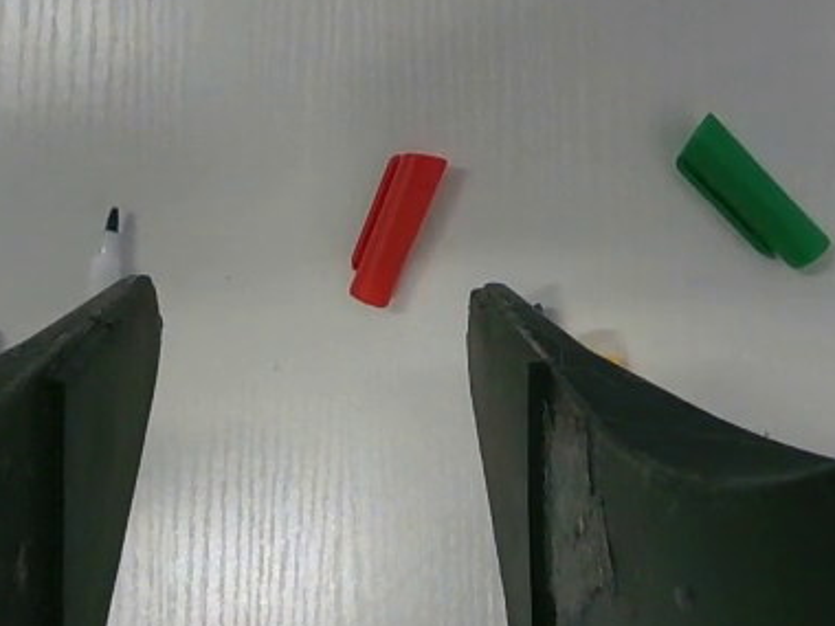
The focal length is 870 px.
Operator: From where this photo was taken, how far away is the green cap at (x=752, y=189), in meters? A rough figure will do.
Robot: It's about 0.21 m away.
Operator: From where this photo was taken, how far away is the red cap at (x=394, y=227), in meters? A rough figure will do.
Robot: It's about 0.22 m away.
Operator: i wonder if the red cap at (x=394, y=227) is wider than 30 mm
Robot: no
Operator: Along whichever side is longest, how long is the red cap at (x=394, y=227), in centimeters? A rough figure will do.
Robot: Roughly 4 cm.
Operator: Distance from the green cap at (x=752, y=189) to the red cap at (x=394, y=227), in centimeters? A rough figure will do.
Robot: Roughly 9 cm in a straight line.
